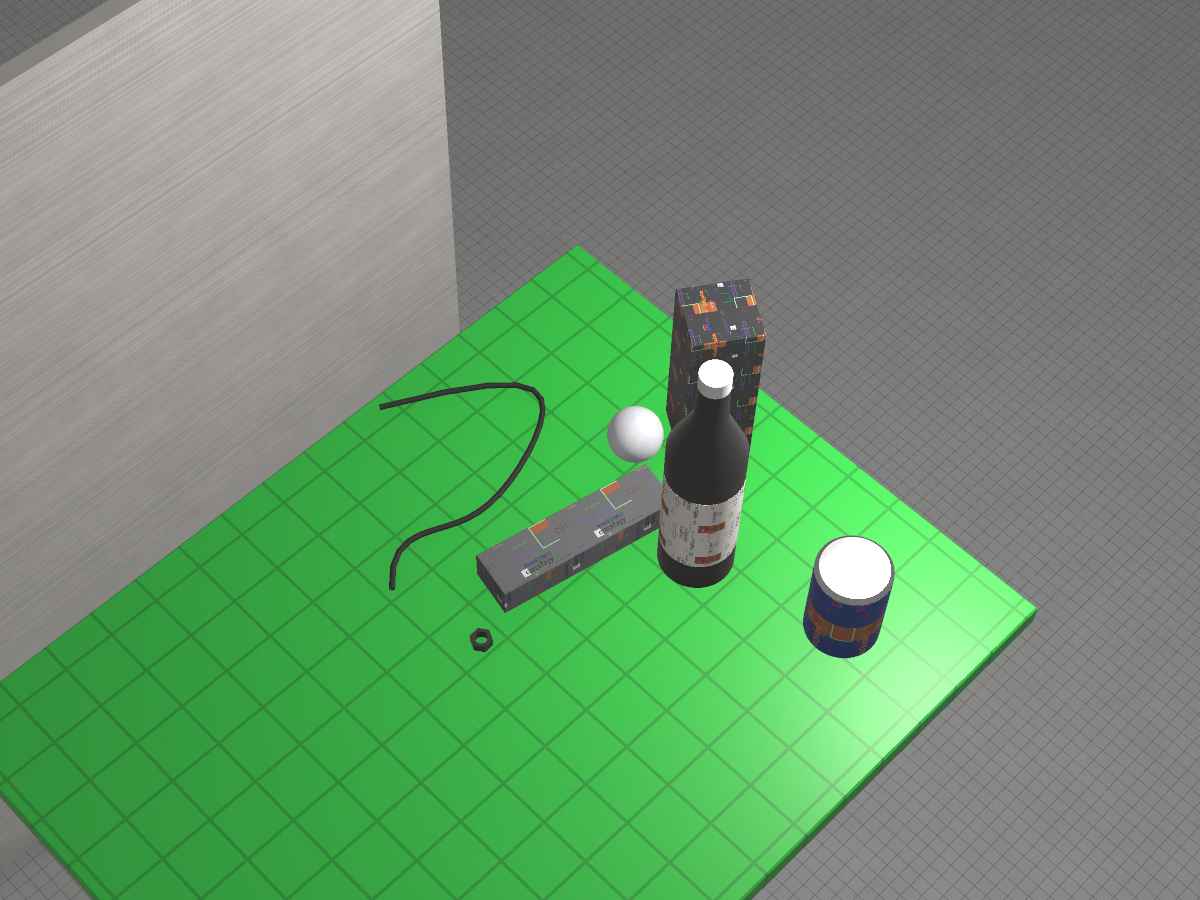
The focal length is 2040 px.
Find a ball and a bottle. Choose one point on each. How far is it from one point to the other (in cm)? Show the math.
Ball: at (635, 434), depth ≈ 201.6 cm
Bottle: at (703, 485), depth ≈ 182.9 cm
Gap in the image plane ≈ 7.4 cm
Depth gap = 201.6 - 182.9 = 18.7 cm
Total distance = √(gap in the image plane² + depth gap²) = √(7.4² + 18.7²) = 20.1 cm
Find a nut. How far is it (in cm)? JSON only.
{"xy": [478, 634], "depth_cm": 194.0}
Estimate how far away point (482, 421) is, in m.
2.085
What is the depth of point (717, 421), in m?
1.785
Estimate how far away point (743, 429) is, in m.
2.027
